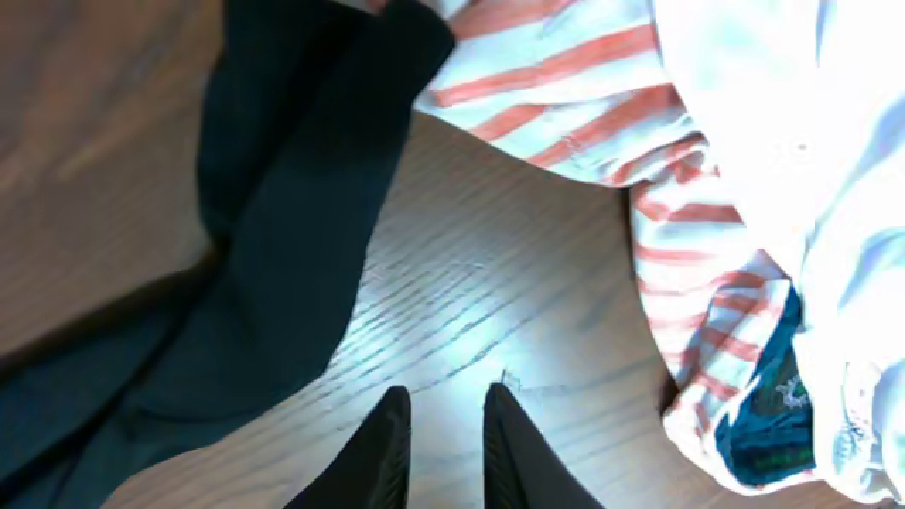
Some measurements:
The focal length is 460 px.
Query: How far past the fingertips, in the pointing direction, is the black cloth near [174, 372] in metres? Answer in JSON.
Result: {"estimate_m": 0.092}
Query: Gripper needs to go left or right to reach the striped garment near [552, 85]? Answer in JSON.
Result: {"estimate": "right"}
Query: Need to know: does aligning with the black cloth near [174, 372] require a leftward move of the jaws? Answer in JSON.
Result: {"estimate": true}
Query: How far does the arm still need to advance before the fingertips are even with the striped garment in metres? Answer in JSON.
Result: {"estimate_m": 0.086}
